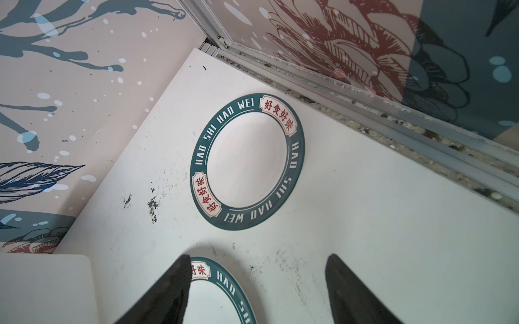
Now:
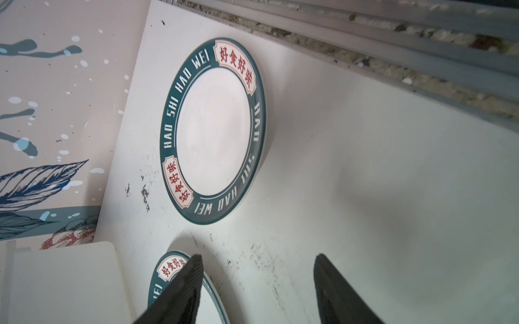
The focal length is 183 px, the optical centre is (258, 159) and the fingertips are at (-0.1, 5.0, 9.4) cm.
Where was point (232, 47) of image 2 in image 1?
[277, 102]
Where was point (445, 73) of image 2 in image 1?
[412, 146]
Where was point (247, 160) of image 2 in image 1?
[283, 181]
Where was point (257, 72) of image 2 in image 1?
[299, 122]
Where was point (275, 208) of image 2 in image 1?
[303, 220]
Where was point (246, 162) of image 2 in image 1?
[281, 182]
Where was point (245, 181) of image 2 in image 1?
[281, 196]
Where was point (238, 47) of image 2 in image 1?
[284, 103]
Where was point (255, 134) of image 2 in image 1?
[291, 163]
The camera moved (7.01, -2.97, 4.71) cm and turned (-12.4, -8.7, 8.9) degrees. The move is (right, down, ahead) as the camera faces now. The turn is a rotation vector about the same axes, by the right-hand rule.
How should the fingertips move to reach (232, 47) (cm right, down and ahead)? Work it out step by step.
Match in image 1: (277, 102)
Lens distortion: small
Corrected for the turn = (277, 102) rotated by (12.4, 8.7, -8.9) degrees = (296, 48)
Parallax in x = 296 - 232 = 64 px
Pixels from centre = 296 - 258 = 38 px
Depth = (focal length * move right - pixels from centre * move ahead) / parallax = (183 * 7.01 - 38 * 4.71) / 64 = (1282.83 - 178.98) / 64 = 1103.85 / 64 = 17.2 cm
Right of the camera ~ -2.5 cm
Down from the camera ~ -9.9 cm
From the fingertips = (right, down, depth) - fingertips = (-2.5, -9.9, 17.2) - (-0.1, 5.0, 9.4) = (-2.4, -14.9, 7.8) cm
Would closing now pinch that exact spot? no
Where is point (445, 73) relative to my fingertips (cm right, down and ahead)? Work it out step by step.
Match in image 1: (412, 146)
Lens distortion: small
Corrected for the turn = (412, 146) rotated by (12.4, 8.7, -8.9) degrees = (471, 67)
Parallax in x = 471 - 445 = 26 px
Pixels from centre = 471 - 258 = 213 px
Depth = (focal length * move right - pixels from centre * move ahead) / parallax = (183 * 7.01 - 213 * 4.71) / 26 = (1282.83 - 1003.23) / 26 = 279.6 / 26 = 10.8 cm
Right of the camera ~ 11.1 cm
Down from the camera ~ -4.8 cm
From the fingertips = (right, down, depth) - fingertips = (11.1, -4.8, 10.8) - (-0.1, 5.0, 9.4) = (11.2, -9.8, 1.4) cm
Would closing now pinch that exact spot? no
